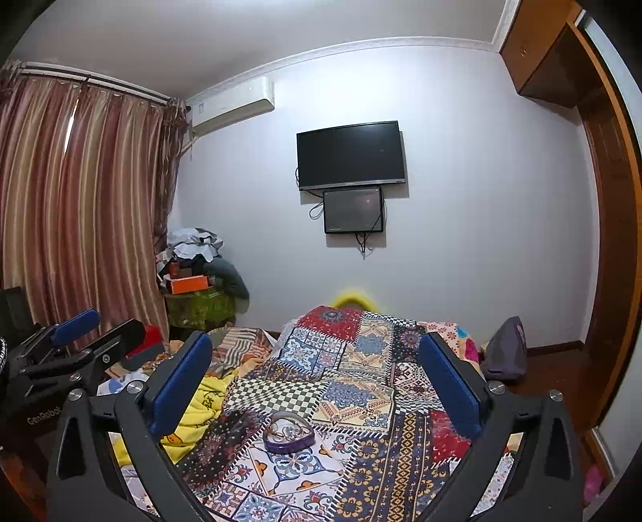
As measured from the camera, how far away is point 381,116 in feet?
4.815

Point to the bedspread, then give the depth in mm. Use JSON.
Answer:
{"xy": [361, 361], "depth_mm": 810}

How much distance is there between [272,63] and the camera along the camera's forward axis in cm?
163.0

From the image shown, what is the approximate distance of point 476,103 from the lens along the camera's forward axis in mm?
1203

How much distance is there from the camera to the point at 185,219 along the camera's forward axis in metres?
2.176

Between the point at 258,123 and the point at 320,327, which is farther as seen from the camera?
the point at 258,123

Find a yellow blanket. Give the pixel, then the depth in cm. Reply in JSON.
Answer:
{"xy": [201, 406], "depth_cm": 58.4}

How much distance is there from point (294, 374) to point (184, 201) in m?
2.091

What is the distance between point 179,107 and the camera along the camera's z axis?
6.144 feet

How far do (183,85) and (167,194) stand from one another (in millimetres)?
1132

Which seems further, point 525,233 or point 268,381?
point 525,233

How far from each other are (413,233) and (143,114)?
2.564 metres

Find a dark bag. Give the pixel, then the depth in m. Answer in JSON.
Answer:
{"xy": [508, 349], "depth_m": 1.143}

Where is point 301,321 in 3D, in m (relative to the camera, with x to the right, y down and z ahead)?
(-0.047, 0.228, 0.999)

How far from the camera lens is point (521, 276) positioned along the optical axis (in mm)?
1279

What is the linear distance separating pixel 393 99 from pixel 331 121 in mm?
494

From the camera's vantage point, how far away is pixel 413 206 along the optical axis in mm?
1503

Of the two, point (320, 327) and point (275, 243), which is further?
point (275, 243)

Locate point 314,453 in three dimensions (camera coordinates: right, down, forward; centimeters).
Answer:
(0.4, 35.6, 37.3)

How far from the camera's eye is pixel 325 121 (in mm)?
1609
